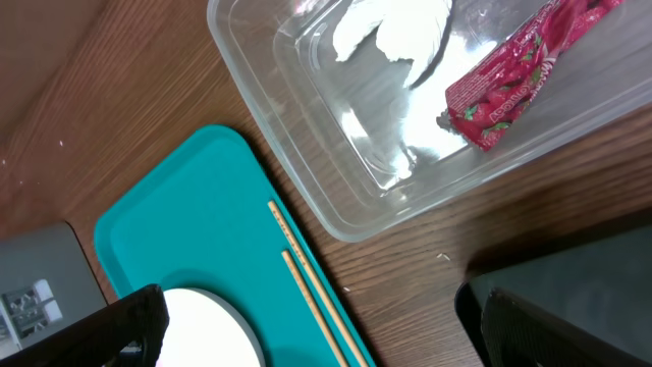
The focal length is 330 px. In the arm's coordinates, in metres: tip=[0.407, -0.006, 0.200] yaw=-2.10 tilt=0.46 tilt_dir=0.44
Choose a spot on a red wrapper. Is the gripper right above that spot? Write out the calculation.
Red wrapper: at (490, 96)
Going straight down, the gripper lands at: (414, 184)
Offset right in the picture ≈ 0.050 m
Offset up in the picture ≈ 0.069 m
Picture right, in the arm's axes = (cos(yaw), sin(yaw)) = (cos(-2.10), sin(-2.10)) = (-0.505, -0.863)
Picture up, in the arm's axes = (-sin(yaw), cos(yaw)) = (0.863, -0.505)
Move = offset right · picture right + offset up · picture up = 0.050 · (-0.505, -0.863) + 0.069 · (0.863, -0.505) = (0.034, -0.078) m
New position = tip + move = (0.407, -0.006) + (0.034, -0.078) = (0.441, -0.084) m
Distance to move = √(0.034² + (-0.078)²) = 0.085 m
Lined up (within 0.02 m)? 0.085 ≥ 0.02, so no
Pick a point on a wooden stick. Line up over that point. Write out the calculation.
Wooden stick: at (292, 241)
Going straight down, the gripper lands at: (414, 184)
Offset right in the picture ≈ -0.115 m
Offset up in the picture ≈ -0.065 m
Picture right, in the arm's axes = (cos(yaw), sin(yaw)) = (cos(-2.10), sin(-2.10)) = (-0.505, -0.863)
Picture up, in the arm's axes = (-sin(yaw), cos(yaw)) = (0.863, -0.505)
Move = offset right · picture right + offset up · picture up = -0.115 · (-0.505, -0.863) + (-0.065) · (0.863, -0.505) = (0.002, 0.132) m
New position = tip + move = (0.407, -0.006) + (0.002, 0.132) = (0.409, 0.126) m
Distance to move = √(0.002² + 0.132²) = 0.132 m
Lined up before moving (within 0.02 m)? 0.132 ≥ 0.02, so no
